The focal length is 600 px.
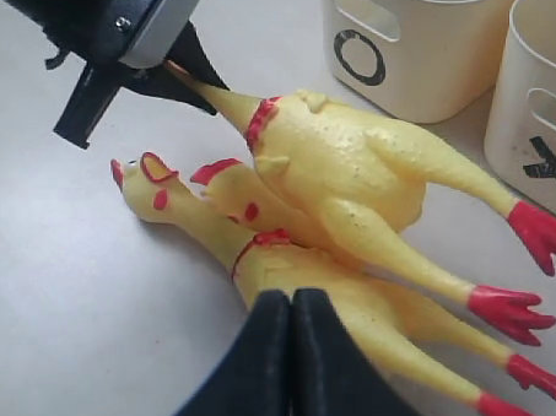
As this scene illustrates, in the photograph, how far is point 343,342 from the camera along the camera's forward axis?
9.4cm

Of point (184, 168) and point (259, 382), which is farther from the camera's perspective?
point (184, 168)

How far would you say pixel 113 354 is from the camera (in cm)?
44.6

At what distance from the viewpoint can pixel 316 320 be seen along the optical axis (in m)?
0.10

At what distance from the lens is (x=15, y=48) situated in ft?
2.17

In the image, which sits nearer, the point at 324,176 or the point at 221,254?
the point at 324,176

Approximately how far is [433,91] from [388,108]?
0.178 feet

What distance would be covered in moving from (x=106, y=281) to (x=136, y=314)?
4.1 cm

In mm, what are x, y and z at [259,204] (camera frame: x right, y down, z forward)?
(-15, -3, 483)

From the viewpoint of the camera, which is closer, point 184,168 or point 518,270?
point 518,270

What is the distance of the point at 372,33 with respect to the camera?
50.0 cm

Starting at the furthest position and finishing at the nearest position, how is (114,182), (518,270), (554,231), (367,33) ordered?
(114,182) → (367,33) → (518,270) → (554,231)

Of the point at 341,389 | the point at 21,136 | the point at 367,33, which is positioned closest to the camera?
the point at 341,389

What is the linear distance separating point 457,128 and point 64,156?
14.28 inches

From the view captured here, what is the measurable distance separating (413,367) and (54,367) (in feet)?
0.85

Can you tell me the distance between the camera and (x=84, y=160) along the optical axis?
558mm

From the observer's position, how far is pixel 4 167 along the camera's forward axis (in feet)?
1.83

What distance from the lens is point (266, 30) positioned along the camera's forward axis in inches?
25.82

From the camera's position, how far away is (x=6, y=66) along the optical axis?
0.65 m

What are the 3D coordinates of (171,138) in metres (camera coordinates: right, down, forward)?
(-0.100, -0.066, 0.568)

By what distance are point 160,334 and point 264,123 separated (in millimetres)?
189

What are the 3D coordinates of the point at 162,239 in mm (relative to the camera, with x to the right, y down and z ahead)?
(-94, 26, 501)

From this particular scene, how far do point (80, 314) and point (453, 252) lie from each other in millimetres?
290
